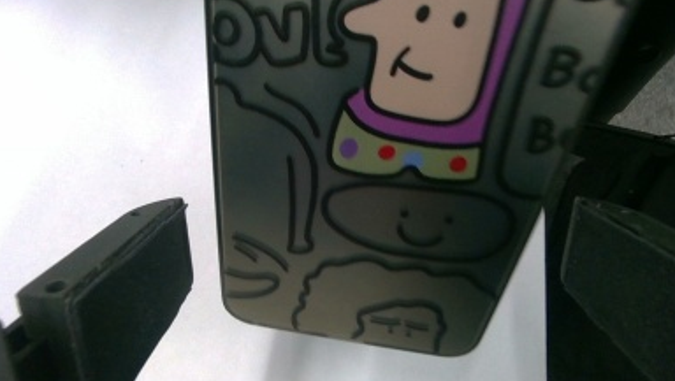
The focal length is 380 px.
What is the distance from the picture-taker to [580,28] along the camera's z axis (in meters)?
0.066

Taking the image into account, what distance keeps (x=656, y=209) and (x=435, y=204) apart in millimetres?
225

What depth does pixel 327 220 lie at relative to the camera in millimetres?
94

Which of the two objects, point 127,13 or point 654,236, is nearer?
point 654,236

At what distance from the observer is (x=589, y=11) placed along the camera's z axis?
6.5 cm

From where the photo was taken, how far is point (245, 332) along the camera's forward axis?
6.30 inches

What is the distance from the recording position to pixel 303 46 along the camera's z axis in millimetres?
74

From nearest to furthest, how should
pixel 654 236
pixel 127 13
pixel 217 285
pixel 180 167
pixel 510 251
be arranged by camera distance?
pixel 654 236 < pixel 510 251 < pixel 217 285 < pixel 180 167 < pixel 127 13

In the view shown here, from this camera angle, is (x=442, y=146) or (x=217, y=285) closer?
(x=442, y=146)

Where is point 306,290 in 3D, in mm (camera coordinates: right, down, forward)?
(-9, 28, 106)

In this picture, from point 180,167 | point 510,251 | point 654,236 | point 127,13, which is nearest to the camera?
point 654,236

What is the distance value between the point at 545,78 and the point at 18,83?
0.828 feet

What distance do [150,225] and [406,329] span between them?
74 mm

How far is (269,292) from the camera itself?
10.8cm

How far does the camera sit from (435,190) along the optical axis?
3.37 inches

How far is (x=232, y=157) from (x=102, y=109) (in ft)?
0.499

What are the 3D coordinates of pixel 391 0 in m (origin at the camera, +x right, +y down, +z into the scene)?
(0.010, -0.034, 0.068)

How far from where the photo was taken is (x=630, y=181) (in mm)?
257

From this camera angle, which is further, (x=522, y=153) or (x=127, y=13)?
(x=127, y=13)

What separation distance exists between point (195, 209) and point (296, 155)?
0.364 feet

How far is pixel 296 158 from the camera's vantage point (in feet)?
0.284

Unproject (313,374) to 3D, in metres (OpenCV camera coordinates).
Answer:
(-0.010, 0.075, 0.154)

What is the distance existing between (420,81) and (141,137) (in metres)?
0.166
